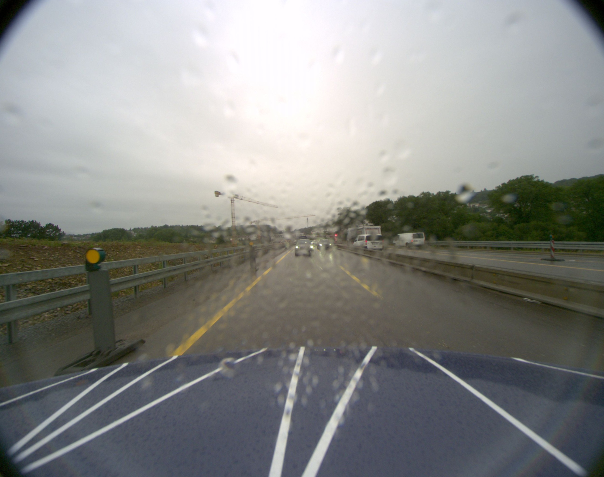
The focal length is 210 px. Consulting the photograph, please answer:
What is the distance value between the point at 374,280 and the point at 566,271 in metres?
8.61

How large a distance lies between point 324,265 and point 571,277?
10052mm

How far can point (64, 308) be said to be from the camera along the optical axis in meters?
3.98

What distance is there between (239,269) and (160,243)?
1193cm

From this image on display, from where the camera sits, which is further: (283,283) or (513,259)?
(513,259)

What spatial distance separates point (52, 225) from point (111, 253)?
86896mm

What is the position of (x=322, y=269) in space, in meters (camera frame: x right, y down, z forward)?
(1.04, 1.55, 11.40)

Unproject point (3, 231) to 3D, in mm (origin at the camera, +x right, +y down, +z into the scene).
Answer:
(-83229, -2613, 58925)

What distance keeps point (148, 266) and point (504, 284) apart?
391 inches

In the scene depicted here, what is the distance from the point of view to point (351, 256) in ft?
61.7

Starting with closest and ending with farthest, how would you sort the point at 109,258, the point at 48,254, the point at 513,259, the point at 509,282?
1. the point at 509,282
2. the point at 48,254
3. the point at 109,258
4. the point at 513,259

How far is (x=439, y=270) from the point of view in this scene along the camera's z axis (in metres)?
8.04

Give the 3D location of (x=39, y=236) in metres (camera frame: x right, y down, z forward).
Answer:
(-81.87, -1.24, 65.97)

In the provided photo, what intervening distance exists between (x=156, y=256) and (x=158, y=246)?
390 centimetres

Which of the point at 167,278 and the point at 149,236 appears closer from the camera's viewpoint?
the point at 167,278

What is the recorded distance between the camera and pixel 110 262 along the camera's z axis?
1216 cm

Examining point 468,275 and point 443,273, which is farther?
point 443,273

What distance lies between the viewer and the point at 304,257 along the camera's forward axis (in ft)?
62.8

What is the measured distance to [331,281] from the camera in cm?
822

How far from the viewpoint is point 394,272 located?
395 inches

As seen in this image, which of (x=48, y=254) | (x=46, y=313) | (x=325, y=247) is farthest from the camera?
(x=325, y=247)

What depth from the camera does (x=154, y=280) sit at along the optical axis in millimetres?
6460

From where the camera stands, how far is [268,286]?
297 inches
